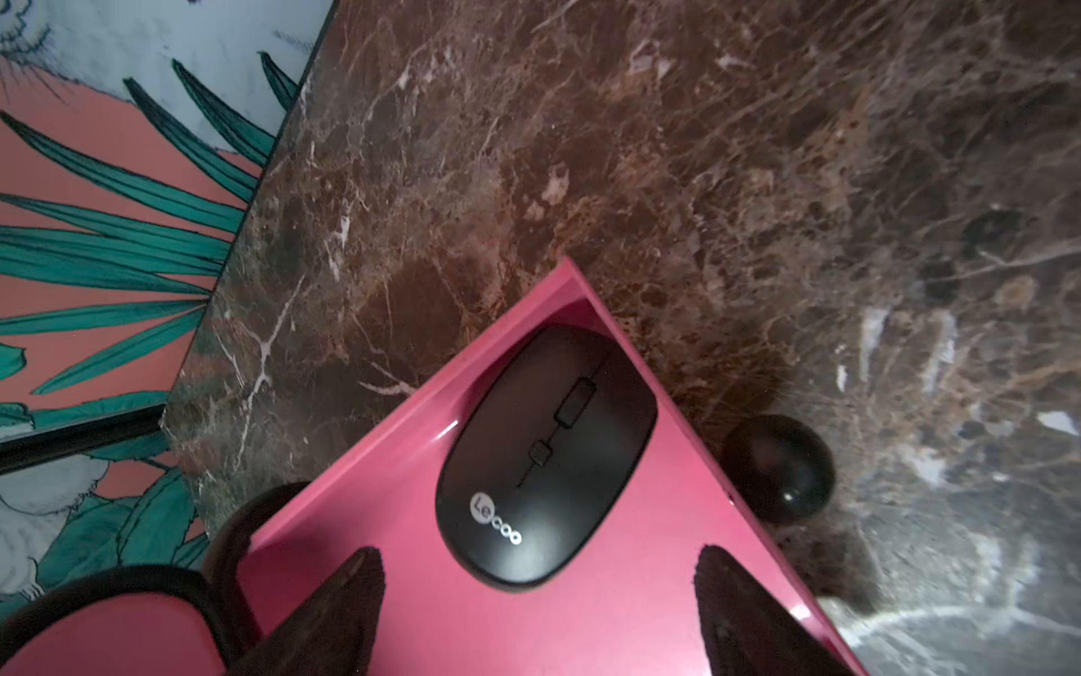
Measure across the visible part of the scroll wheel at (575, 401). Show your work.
Physical size ≈ 1.7 cm
Edges: (560, 423), (590, 380)
Size in the image = √((590 - 560)² + (423 - 380)²) = 52 px
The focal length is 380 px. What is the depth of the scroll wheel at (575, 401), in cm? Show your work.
Depth = focal length × physical size / size in the image = 380 × 1.7 / 52 = 12.4 cm
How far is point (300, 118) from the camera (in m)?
0.255
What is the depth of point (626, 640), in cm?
15.4
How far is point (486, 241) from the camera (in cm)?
19.6
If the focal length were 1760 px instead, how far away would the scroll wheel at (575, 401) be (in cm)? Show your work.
Depth = focal length × physical size / size in the image = 1760 × 1.7 / 52 = 57.5 cm
